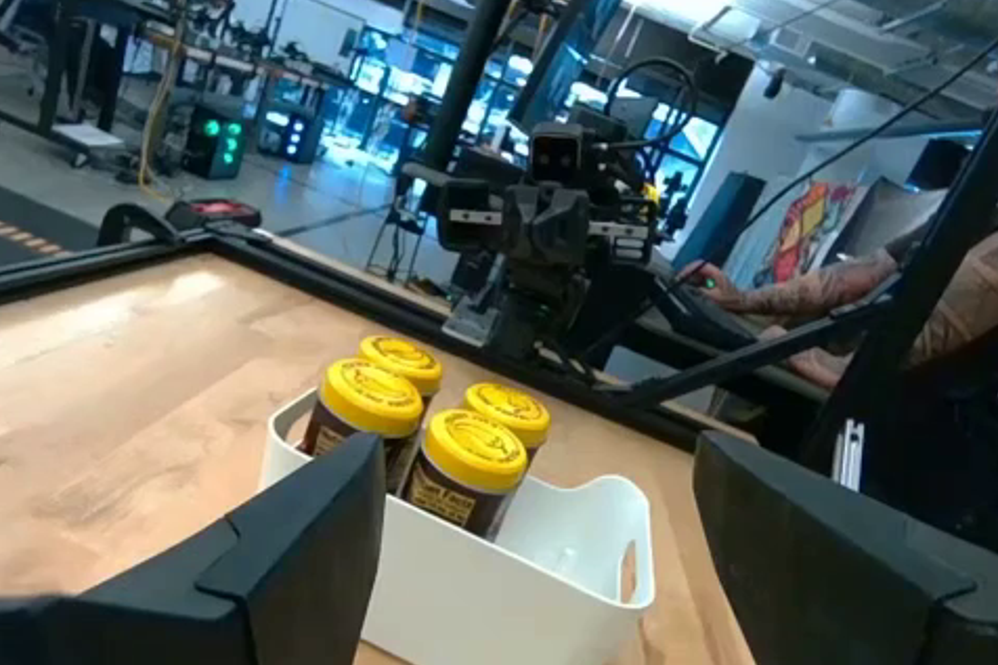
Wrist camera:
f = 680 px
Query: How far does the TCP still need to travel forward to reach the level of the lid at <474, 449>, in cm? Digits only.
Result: 16.9
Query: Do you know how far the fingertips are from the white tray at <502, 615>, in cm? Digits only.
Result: 21.2
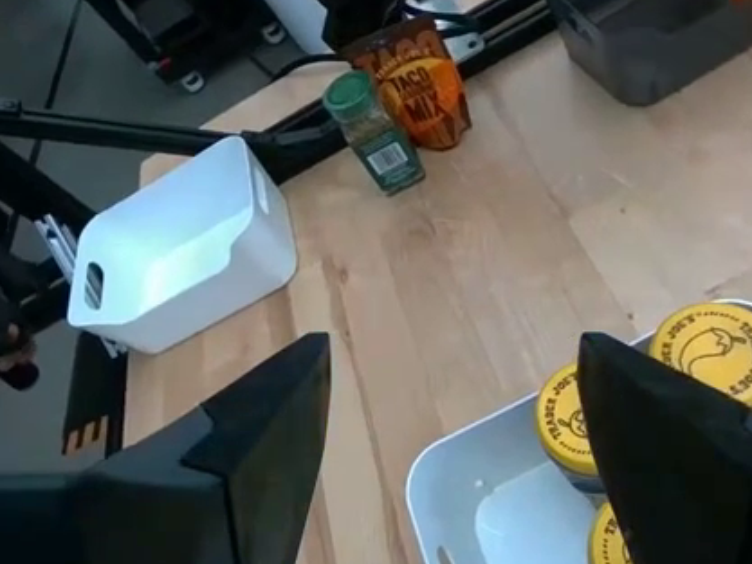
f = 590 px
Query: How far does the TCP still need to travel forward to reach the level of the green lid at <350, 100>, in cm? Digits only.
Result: 36.7
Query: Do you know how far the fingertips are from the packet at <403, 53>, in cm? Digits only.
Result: 40.1
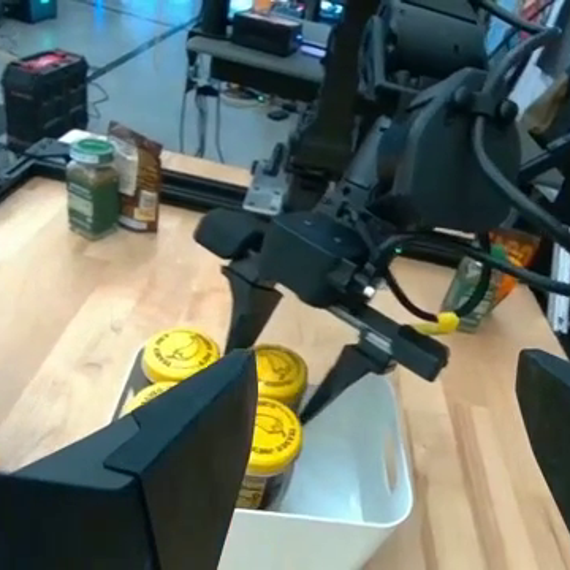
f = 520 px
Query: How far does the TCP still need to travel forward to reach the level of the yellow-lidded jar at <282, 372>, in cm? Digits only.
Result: 20.4
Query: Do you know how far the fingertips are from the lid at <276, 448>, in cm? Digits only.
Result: 20.0
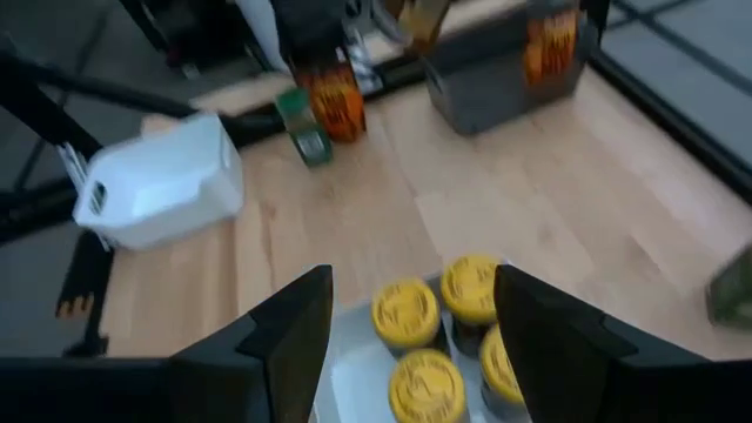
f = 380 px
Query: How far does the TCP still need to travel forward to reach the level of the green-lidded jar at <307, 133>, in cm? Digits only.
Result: 40.2
